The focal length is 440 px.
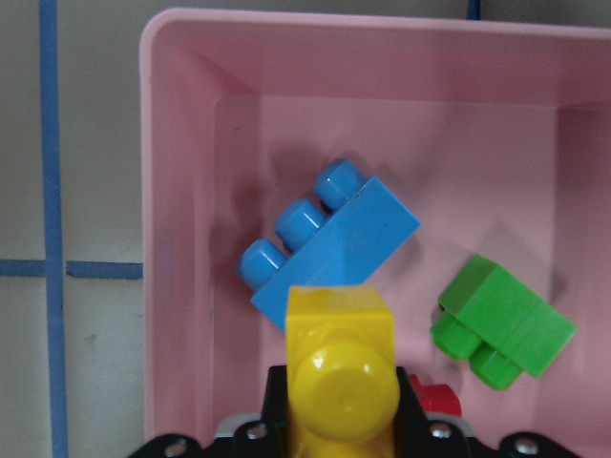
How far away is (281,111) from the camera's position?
263mm

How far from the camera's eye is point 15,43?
10.06 inches

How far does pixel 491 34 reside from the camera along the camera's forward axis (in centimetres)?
16.5

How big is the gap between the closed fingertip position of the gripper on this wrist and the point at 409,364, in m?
0.138

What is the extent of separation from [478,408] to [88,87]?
316 millimetres

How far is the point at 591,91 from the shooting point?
0.775 feet

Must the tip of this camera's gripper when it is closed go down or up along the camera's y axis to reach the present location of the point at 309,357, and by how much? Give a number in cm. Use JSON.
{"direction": "up", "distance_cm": 2.2}

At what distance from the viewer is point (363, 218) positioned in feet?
0.777

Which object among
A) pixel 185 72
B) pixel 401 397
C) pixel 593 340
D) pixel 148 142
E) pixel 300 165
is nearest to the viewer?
pixel 401 397

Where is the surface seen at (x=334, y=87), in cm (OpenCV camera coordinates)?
(1.5, -7.8, 24.2)

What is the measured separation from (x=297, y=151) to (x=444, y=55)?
0.344 feet

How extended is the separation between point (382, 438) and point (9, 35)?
29.0 cm

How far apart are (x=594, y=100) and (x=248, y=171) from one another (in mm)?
206

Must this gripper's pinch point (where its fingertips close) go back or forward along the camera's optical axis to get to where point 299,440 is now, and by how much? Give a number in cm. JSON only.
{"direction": "back", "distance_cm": 3.2}

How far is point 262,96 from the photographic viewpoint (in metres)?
0.261

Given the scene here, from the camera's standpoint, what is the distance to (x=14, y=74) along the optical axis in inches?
10.13

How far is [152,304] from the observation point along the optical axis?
0.552 feet

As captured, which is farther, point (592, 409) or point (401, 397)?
point (592, 409)

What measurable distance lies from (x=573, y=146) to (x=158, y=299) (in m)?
0.257

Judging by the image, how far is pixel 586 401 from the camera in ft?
0.965

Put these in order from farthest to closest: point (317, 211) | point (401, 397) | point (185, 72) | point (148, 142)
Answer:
point (317, 211) → point (185, 72) → point (148, 142) → point (401, 397)

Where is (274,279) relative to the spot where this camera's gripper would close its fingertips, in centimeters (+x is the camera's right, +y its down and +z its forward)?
(-3.0, -3.1, 7.8)

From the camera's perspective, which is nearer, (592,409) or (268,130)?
(268,130)

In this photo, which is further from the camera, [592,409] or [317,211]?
[592,409]

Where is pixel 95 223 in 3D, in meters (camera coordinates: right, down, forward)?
(-0.129, -0.004, 0.269)

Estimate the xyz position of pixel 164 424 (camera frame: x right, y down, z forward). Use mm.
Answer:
(-60, 82, 187)

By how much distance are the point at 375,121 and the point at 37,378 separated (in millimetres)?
264
